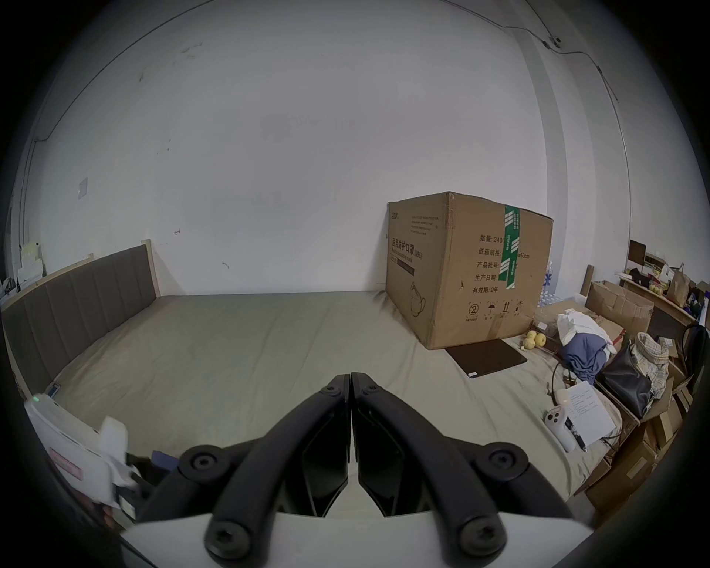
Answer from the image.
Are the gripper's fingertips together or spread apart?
Together
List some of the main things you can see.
Bed, headboard, cardboard boxes, clothes, black bag, paper, cables
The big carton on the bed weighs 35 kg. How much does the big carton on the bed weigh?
35 kg
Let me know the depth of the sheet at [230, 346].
61.7 centimeters
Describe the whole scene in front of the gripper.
A bed with a grey padded headboard stands against a plain white wall, and a big cardboard carton sits on it. On the right there is a clutter of clothes, bags, papers and more boxes. The black fingers of a gripper reach in from the bottom of the view.
